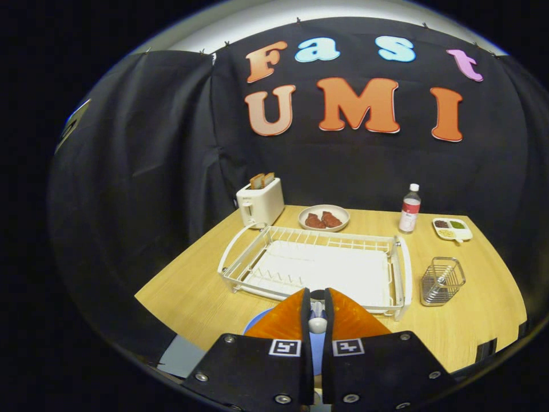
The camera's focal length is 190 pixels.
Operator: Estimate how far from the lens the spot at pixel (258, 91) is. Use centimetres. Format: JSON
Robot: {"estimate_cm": 79.6}
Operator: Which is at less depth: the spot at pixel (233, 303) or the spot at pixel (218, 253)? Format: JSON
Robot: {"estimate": "spot at pixel (233, 303)"}
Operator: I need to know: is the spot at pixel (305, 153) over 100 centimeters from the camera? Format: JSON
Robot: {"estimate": false}
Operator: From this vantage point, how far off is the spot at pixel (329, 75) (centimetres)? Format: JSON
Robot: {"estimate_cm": 61.3}
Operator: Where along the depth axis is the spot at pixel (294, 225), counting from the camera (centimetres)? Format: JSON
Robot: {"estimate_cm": 68.5}
